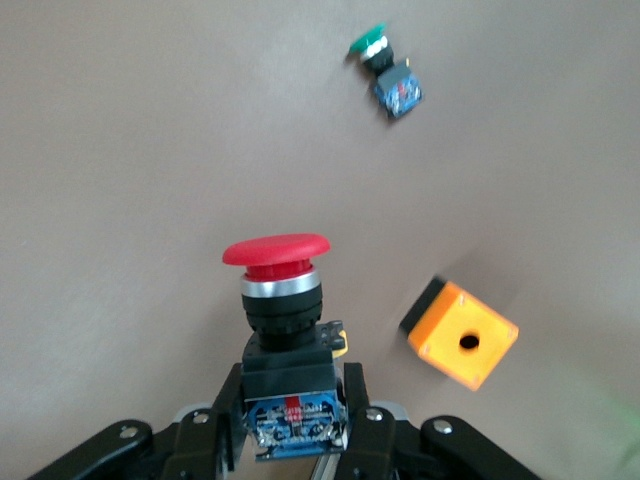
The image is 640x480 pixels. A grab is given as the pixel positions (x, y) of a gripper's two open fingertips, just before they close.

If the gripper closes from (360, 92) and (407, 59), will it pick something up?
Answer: Yes

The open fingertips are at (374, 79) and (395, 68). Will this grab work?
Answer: No

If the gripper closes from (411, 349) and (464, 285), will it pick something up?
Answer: Yes

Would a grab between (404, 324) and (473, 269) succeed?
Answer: No

